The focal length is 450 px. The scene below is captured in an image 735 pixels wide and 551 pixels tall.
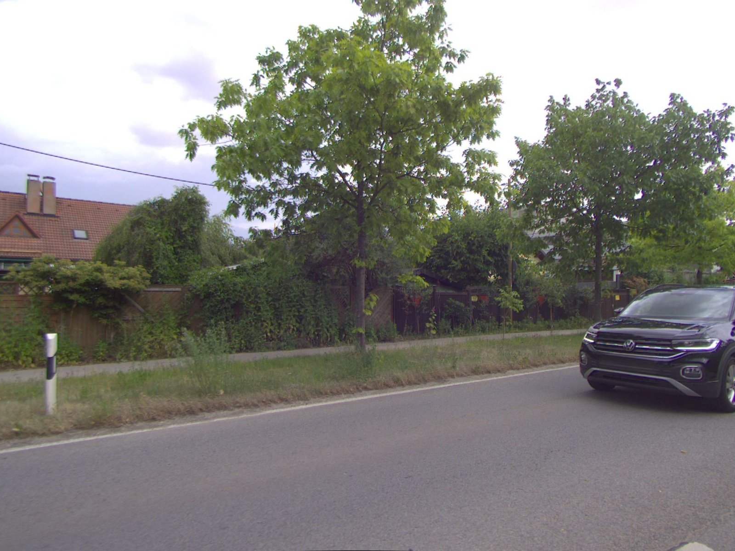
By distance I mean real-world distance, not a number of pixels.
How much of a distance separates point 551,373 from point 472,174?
156 inches

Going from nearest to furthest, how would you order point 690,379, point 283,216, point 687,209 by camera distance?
point 690,379 → point 283,216 → point 687,209

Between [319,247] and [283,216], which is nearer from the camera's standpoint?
[283,216]

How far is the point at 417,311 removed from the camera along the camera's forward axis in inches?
700

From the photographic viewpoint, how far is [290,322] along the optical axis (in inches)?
567

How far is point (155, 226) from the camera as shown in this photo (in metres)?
14.9

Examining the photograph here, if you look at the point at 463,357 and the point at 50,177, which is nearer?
the point at 463,357

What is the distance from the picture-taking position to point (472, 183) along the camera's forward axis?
29.9 feet

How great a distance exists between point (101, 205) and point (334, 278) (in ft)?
79.7

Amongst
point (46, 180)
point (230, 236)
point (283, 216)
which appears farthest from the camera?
point (46, 180)

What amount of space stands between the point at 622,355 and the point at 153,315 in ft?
37.2

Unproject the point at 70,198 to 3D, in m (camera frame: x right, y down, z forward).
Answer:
(-20.91, -5.19, 31.54)

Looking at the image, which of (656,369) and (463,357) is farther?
(463,357)

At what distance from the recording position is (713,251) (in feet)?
58.5

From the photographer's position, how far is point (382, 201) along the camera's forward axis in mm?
10322

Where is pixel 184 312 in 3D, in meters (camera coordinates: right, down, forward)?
(-5.33, 1.05, 13.06)

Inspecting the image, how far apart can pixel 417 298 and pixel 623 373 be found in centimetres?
1075

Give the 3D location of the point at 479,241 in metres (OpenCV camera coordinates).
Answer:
(4.97, -1.45, 20.11)

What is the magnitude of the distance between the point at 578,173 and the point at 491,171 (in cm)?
446

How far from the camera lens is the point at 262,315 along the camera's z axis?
14193mm

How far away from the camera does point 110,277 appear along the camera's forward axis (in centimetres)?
1142

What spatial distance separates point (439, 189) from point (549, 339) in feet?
17.5

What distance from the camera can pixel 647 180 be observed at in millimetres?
12497
